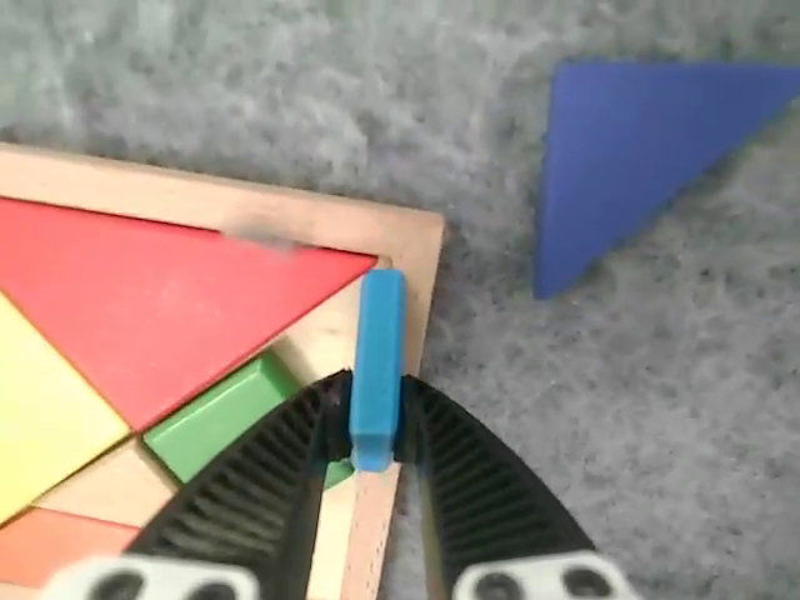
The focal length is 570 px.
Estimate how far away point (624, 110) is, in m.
0.112
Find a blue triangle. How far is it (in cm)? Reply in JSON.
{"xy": [634, 130], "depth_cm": 11.3}
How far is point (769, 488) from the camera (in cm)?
14.2
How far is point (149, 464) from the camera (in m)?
0.142
